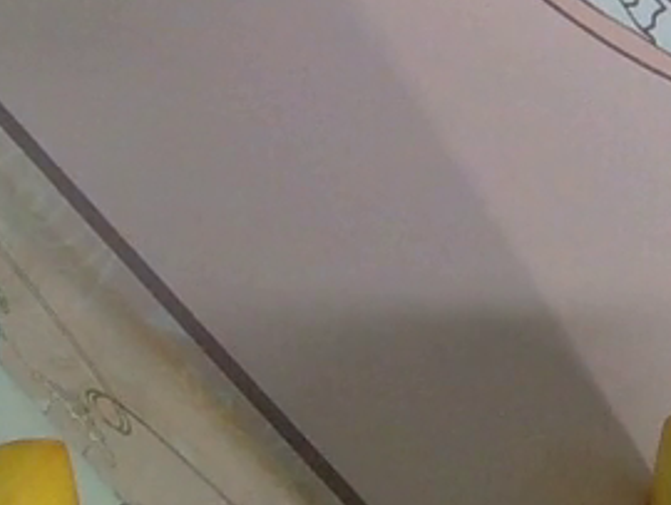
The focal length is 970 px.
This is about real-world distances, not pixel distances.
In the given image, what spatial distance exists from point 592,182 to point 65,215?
5.7 centimetres

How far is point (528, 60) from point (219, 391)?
5.2cm

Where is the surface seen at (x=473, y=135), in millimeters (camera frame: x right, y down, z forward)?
(15, -13, 105)

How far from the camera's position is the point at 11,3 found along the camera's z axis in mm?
93

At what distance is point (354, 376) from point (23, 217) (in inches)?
1.36

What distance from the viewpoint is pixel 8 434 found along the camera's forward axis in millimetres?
159

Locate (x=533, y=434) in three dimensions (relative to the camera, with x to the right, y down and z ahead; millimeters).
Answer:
(19, 17, 97)

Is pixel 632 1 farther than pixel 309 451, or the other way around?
pixel 632 1

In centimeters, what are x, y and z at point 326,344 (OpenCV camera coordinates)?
(-0.1, 0.8, 9.4)

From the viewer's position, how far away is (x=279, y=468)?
91 millimetres

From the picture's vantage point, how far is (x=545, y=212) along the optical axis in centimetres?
10.5

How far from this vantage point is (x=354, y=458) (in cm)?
9.1

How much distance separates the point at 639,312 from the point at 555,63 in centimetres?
3.0

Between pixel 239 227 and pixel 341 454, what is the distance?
0.023m

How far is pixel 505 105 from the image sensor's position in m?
0.108

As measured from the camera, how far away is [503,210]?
0.104m

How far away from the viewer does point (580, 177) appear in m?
0.108

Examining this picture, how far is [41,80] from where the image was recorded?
9.2 centimetres

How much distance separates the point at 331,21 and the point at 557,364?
0.142 ft

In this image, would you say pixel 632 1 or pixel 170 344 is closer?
pixel 170 344

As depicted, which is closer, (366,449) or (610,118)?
(366,449)
